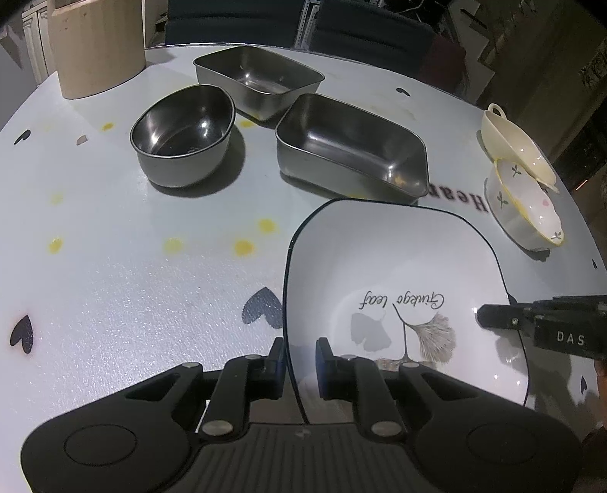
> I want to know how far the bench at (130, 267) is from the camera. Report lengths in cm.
18.6 cm
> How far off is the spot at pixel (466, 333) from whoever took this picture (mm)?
194 mm
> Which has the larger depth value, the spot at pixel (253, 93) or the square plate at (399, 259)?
The spot at pixel (253, 93)
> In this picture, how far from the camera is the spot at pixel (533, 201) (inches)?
13.3 in
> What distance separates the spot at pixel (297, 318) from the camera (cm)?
15.1 cm
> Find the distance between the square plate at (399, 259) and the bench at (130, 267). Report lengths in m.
0.201 m
